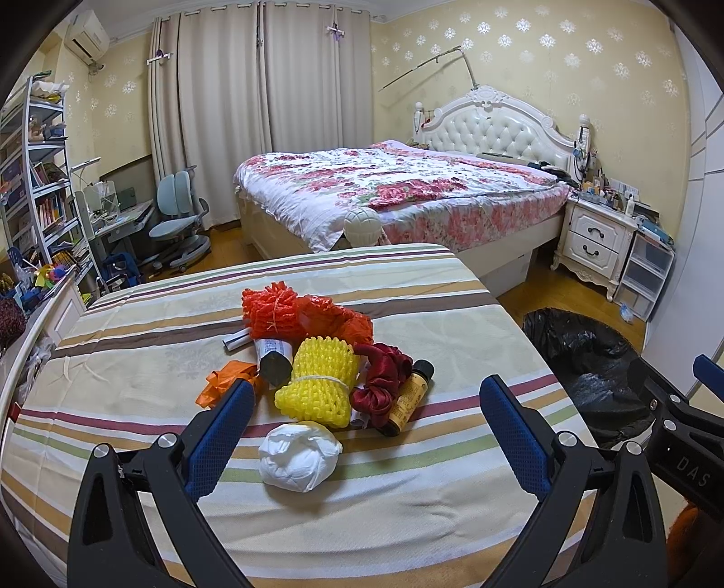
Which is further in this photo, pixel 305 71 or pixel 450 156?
pixel 305 71

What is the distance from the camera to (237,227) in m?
2.589

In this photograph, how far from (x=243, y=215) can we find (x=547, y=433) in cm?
230.5

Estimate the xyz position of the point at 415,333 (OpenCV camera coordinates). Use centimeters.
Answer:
(5.2, 3.1, 29.0)

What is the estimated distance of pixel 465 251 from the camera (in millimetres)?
985

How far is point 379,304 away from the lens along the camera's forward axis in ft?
1.092

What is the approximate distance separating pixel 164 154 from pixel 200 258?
3.731ft

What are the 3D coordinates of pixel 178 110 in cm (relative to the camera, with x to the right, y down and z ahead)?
(-176.0, -182.2, 166.6)

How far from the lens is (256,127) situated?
2.191 m

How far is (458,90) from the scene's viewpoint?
2034 mm

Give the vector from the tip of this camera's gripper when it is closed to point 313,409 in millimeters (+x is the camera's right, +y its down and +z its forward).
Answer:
(-34, 34, 40)

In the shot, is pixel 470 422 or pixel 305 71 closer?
pixel 470 422

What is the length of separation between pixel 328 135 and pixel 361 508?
3244mm

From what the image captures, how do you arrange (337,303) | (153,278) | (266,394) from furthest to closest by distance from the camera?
(153,278), (337,303), (266,394)

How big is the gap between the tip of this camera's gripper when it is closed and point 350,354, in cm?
7.7

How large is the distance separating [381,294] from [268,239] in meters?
1.427

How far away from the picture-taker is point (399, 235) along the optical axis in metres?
0.753

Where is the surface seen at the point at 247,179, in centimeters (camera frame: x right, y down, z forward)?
(-73.4, -76.9, 148.4)

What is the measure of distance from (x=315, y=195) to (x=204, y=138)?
2.192m

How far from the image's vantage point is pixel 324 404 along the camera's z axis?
17.5cm

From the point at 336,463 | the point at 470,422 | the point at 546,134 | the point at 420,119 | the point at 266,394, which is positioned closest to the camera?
the point at 336,463

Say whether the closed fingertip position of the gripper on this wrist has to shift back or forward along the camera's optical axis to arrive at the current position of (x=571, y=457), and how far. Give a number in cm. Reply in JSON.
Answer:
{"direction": "back", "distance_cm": 7.7}

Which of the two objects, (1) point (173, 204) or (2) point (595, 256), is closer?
(2) point (595, 256)

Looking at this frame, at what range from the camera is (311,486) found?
141mm

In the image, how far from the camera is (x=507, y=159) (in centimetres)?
172.6

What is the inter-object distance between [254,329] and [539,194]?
1.502 m

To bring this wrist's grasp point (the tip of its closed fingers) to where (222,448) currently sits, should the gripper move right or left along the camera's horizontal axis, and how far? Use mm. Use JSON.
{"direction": "left", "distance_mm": 49}
